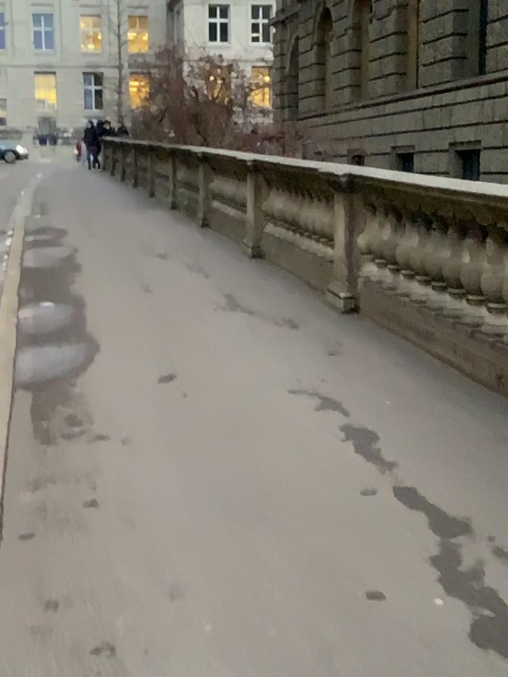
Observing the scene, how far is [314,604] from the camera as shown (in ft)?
10.2

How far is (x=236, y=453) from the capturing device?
4.45 metres

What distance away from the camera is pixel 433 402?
16.6 feet

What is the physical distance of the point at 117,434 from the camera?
4.73 m

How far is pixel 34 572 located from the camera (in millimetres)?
3353

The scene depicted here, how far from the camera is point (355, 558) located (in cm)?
341

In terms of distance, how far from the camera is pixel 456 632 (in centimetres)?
292

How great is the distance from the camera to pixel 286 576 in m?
3.30

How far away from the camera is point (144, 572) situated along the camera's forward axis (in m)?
3.34
